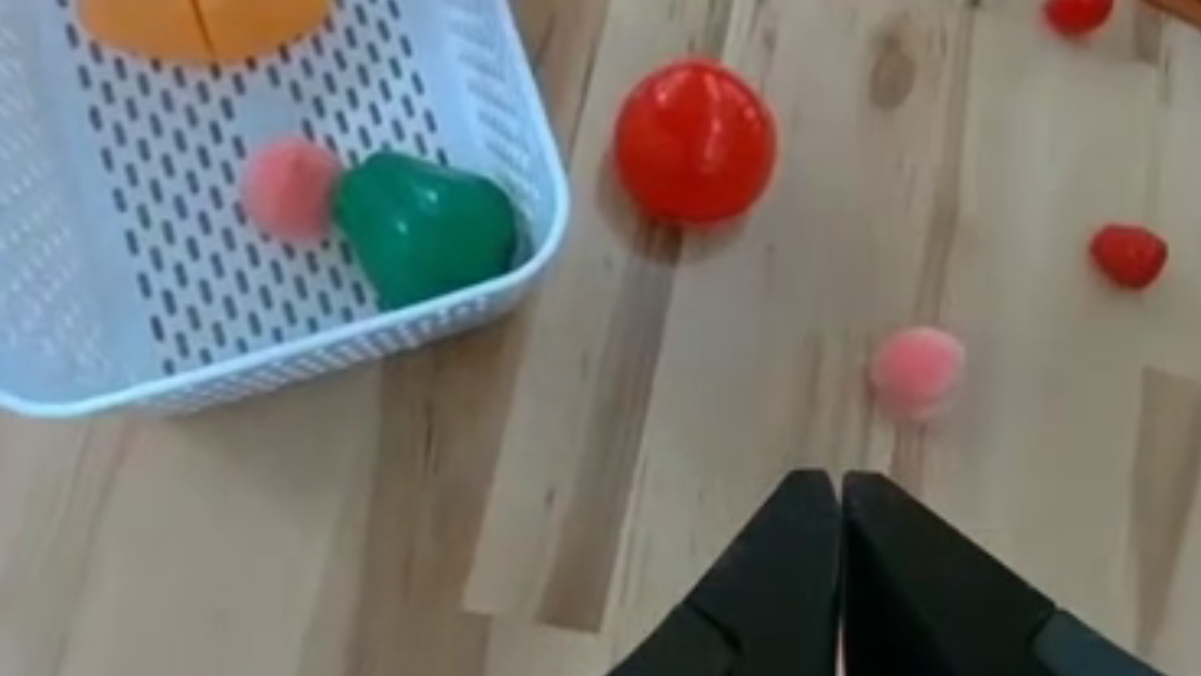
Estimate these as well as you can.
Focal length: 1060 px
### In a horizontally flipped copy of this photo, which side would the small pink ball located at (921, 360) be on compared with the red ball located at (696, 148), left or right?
Left

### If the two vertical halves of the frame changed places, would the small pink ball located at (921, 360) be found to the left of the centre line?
Yes

